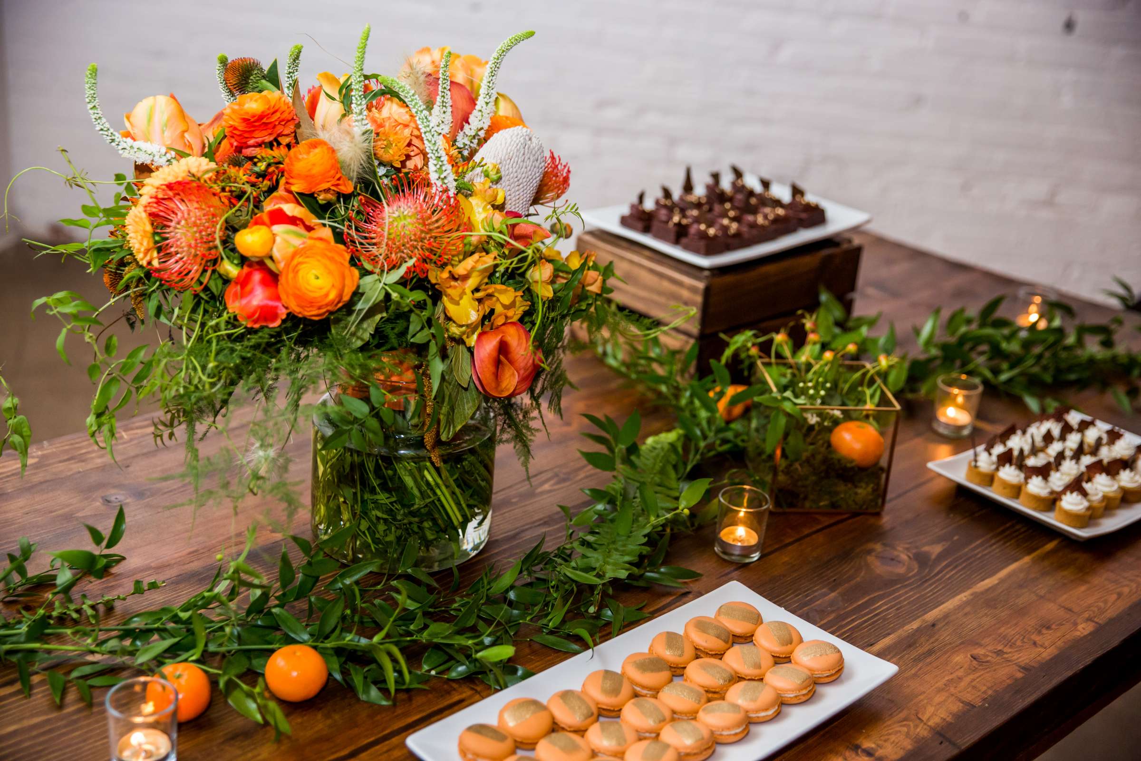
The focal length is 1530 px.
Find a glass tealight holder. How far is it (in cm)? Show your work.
Pixel: (740, 522)
Endpoints: (736, 561), (746, 486)
Apparent size = √((746 − 736)² + (561 − 486)²) = 76 px
Actual size ≈ 7.3 cm
Depth = focal length × actual size / apparent size = 1530 × 7.3 / 76 = 147.0 cm
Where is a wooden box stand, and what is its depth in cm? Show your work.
Pixel: (726, 287)
Endpoints: (614, 287), (854, 287)
Apparent size = 854 − 614 = 240 px
Actual size ≈ 29.9 cm
Depth = focal length × actual size / apparent size = 1530 × 29.9 / 240 = 190.6 cm
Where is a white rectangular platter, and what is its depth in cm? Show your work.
Pixel: (751, 252)
Endpoints: (586, 227), (870, 220)
Apparent size = √((870 − 586)² + (227 − 220)²) = 284 px
Actual size ≈ 36.5 cm
Depth = focal length × actual size / apparent size = 1530 × 36.5 / 284 = 196.6 cm
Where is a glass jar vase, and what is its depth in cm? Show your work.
Pixel: (405, 494)
Endpoints: (312, 494), (489, 492)
Apparent size = √((489 − 312)² + (494 − 492)²) = 177 px
Actual size ≈ 16.0 cm
Depth = focal length × actual size / apparent size = 1530 × 16.0 / 177 = 138.3 cm
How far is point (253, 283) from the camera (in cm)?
123.2
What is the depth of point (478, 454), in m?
1.396
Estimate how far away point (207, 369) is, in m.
1.234
